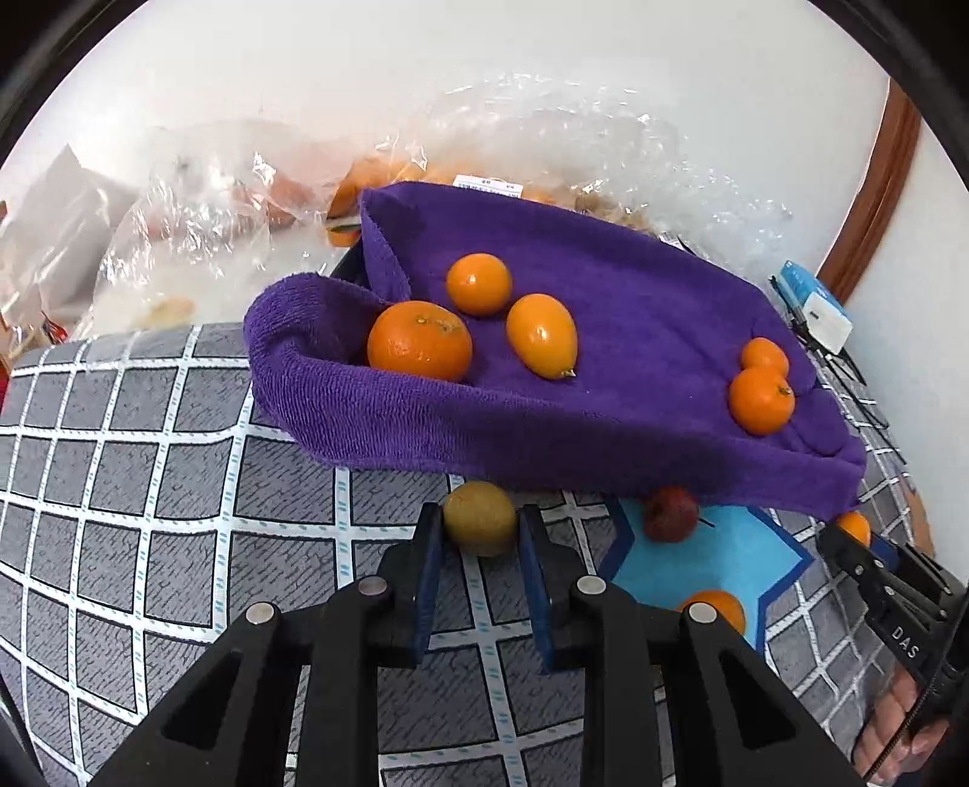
Before I do anything, I need to know how wide the oval yellow fruit at (541,335) is. Give it in centimeters.
3.0 cm
Give the 3D distance separating the red fruit at (669,514) and the blue star at (727,556). Give it in centimeters.
5.1 cm
Is it the blue star or the purple towel that's farther from the camera?
The purple towel
When you look at this picture and think about how far things are from the camera, which would you say is nearer, the oval yellow fruit at (541,335) or the greenish fruit at (479,525)?
The greenish fruit
Depth estimate for the red fruit at (669,514), please. Give it in centimeters.
12.3 cm
